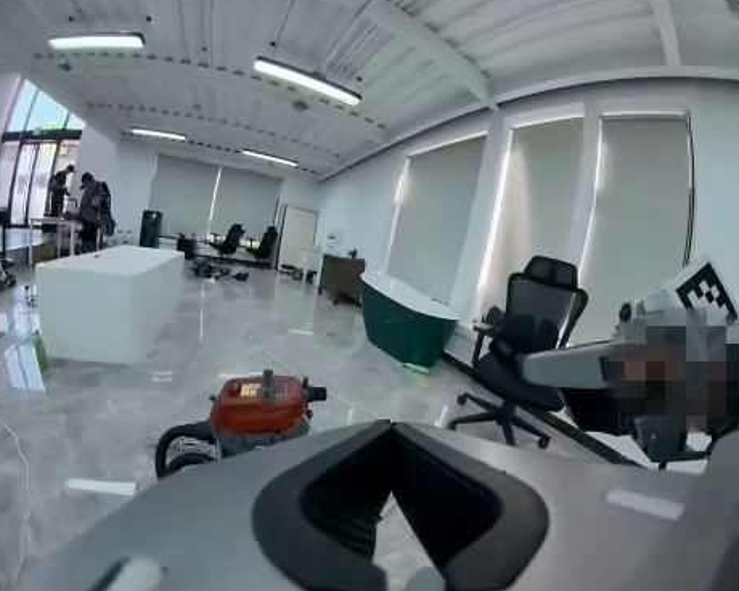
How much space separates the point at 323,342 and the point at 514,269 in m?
1.963

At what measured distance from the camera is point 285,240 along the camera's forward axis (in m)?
6.226

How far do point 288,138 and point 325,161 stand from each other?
96.0 centimetres

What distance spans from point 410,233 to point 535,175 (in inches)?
72.24

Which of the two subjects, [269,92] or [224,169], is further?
[224,169]

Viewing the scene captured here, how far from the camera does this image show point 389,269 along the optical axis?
3765mm

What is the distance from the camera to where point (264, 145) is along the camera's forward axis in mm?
4778

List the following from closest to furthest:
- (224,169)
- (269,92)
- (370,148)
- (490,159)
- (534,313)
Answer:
(534,313) < (490,159) < (269,92) < (370,148) < (224,169)

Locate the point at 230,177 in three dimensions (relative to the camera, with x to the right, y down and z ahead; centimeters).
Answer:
(-328.5, -277.9, 504.1)

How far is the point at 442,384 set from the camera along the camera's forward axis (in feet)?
6.111

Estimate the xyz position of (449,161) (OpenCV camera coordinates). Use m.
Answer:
(1.013, -1.772, 2.845)

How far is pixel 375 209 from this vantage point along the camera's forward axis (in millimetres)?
4138

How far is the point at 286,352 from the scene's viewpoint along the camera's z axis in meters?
1.912

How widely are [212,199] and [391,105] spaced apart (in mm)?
4517

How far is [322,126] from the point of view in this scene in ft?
12.634

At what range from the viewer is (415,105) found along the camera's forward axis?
8.913ft

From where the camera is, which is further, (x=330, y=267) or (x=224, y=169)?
(x=224, y=169)

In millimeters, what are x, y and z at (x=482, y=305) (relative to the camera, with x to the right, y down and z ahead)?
(1174, 103, 2347)

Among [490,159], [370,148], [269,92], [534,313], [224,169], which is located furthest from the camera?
[224,169]

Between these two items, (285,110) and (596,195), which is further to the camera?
(285,110)

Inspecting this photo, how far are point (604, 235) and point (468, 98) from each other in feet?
6.837

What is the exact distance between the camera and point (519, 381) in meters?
1.094

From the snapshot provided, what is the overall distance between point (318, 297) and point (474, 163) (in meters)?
3.164
